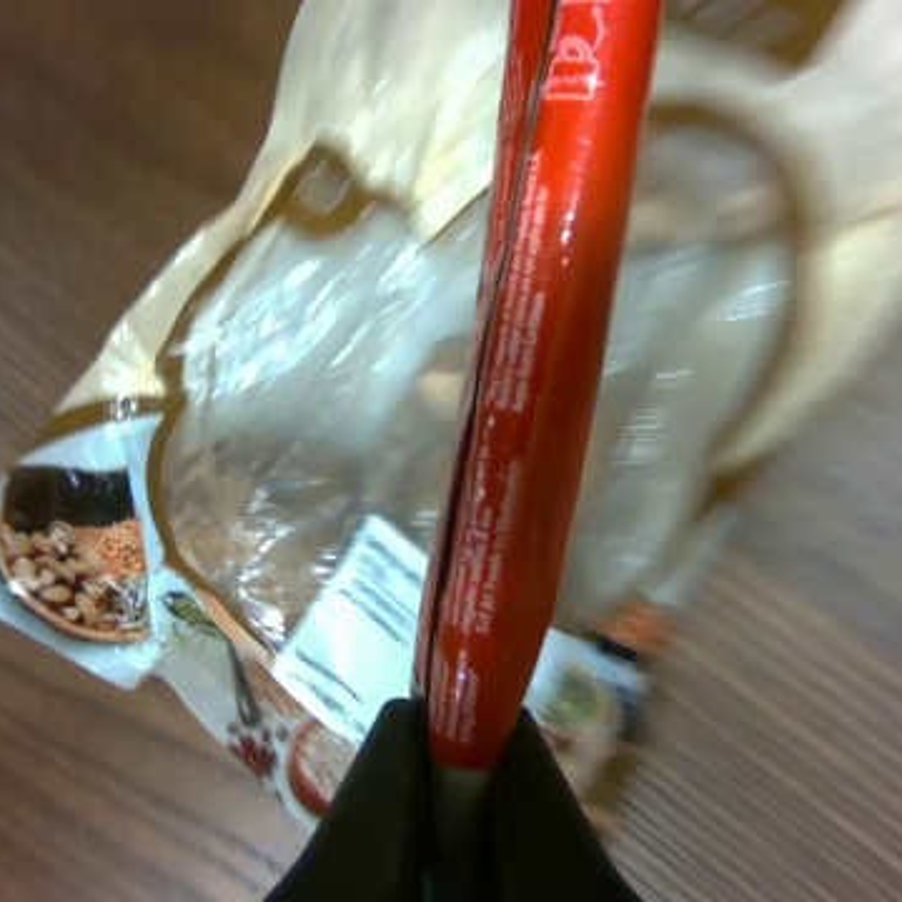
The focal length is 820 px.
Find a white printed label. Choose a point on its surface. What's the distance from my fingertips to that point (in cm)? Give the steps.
Where the fingertips would meet: at (467, 745), depth ≈ 9.5 cm
White printed label: at (344, 662), depth ≈ 15.5 cm
Ahead = object depth - fingertip depth = 15.5 - 9.5 = 6.0 cm
Right of the fingertips ≈ -2.3 cm
Down from the fingertips ≈ 0.6 cm
Distance = √(ahead² + right² + down²) = √(6.0² + (-2.3)² + 0.6²) = 6.5 cm
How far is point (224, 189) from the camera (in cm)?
20.0
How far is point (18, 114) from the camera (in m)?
0.22
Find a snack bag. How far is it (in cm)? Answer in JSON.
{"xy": [194, 542], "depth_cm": 16.6}
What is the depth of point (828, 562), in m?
0.16
